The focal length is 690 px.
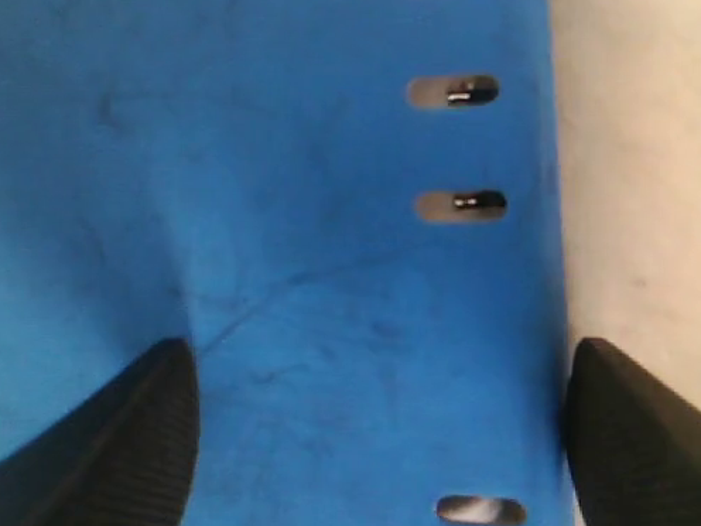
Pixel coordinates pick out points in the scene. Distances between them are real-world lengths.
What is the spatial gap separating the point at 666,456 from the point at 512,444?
0.04 m

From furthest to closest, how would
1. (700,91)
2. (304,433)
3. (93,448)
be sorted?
(304,433)
(700,91)
(93,448)

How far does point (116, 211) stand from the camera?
125mm

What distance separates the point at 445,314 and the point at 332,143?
35mm

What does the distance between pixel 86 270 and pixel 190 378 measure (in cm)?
2.8

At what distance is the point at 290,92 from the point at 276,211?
0.066 ft

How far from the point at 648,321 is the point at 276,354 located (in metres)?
0.07

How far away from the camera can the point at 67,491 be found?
79 mm

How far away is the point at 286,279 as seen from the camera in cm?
12.2

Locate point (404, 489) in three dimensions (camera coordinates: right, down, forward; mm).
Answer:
(10, 40, 127)

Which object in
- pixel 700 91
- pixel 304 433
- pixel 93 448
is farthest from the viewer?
pixel 304 433

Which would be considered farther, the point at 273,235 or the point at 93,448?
the point at 273,235

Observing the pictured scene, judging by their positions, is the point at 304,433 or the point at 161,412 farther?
the point at 304,433

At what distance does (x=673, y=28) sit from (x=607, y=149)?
0.071 ft

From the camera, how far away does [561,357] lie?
119 mm

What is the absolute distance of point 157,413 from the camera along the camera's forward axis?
0.10m

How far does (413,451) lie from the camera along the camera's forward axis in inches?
4.92

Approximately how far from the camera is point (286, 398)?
12.7 cm

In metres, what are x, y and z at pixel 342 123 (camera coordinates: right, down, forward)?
(-0.001, -0.023, 0.114)

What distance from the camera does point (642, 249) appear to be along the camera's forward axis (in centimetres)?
11.8

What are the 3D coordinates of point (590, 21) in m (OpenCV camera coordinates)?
(0.041, -0.041, 0.114)

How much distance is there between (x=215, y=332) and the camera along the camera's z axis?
0.13 metres
